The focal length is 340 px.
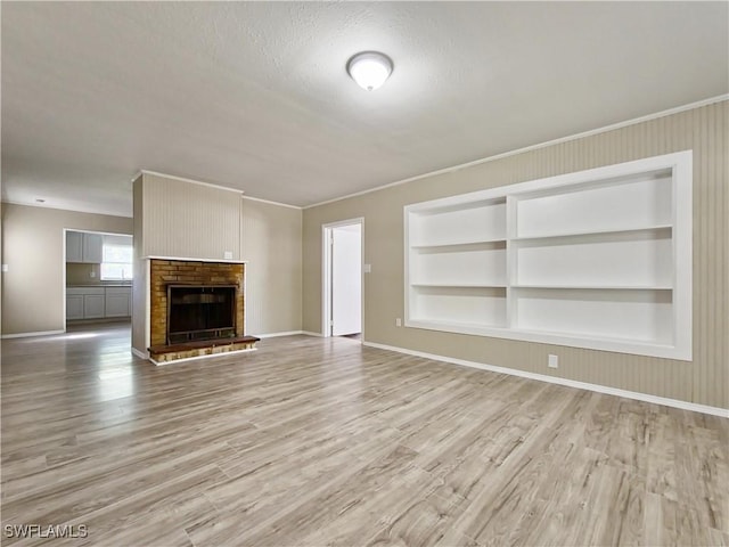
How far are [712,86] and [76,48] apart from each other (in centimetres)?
450

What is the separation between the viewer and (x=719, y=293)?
274 cm

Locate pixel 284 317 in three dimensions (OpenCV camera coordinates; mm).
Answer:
(-1590, 869, 6660)

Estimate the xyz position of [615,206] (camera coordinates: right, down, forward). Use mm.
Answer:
(2518, -668, 3371)

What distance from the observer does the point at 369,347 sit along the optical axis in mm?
5453

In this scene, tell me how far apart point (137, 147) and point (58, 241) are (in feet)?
16.0

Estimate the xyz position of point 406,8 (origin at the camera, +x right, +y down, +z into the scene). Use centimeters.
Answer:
(23, -145, 184)

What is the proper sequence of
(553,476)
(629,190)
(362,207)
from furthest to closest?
(362,207)
(629,190)
(553,476)

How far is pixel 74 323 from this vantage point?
8.34 meters

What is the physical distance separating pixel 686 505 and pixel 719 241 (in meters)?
2.22

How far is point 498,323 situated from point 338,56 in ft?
11.2

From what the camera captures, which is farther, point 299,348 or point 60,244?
point 60,244

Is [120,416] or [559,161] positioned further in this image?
[559,161]

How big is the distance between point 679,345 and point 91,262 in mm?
11341

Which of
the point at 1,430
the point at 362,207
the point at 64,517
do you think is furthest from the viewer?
the point at 362,207

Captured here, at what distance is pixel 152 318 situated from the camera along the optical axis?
14.9ft

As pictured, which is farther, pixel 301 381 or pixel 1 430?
pixel 301 381

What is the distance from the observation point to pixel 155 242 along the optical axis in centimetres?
465

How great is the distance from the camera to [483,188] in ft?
13.7

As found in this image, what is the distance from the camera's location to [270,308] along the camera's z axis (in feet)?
21.2

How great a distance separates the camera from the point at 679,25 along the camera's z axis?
195cm

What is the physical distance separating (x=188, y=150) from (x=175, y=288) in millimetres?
1965

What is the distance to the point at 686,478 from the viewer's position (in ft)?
6.07
